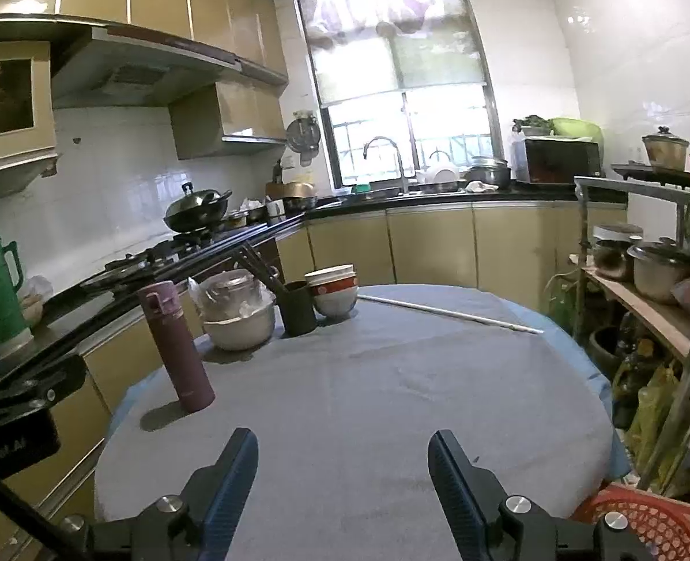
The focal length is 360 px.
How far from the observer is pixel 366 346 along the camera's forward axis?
25.56 inches

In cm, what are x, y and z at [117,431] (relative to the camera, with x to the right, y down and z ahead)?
(-40.0, 24.7, 48.3)

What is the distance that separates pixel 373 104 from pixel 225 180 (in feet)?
3.516

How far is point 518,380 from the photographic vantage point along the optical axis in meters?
0.459

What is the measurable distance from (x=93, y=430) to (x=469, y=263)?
1.659 m

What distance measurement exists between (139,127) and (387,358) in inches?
62.09

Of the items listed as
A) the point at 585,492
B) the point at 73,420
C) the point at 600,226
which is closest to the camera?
the point at 585,492

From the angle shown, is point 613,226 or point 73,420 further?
point 613,226

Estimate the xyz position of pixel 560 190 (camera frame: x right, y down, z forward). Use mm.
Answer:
(1113, -514, 1568)

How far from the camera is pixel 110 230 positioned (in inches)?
49.20

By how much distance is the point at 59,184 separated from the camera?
976 millimetres

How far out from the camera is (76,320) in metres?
0.658

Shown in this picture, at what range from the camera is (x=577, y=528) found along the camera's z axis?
5.9 centimetres

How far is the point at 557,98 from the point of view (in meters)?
1.708

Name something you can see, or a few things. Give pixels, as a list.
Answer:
- cluttered rack (680,309)
- red plastic basket (645,540)

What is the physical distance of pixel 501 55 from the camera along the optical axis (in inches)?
67.51

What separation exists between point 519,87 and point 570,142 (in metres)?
0.553

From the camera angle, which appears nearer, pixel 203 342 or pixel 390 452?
pixel 390 452
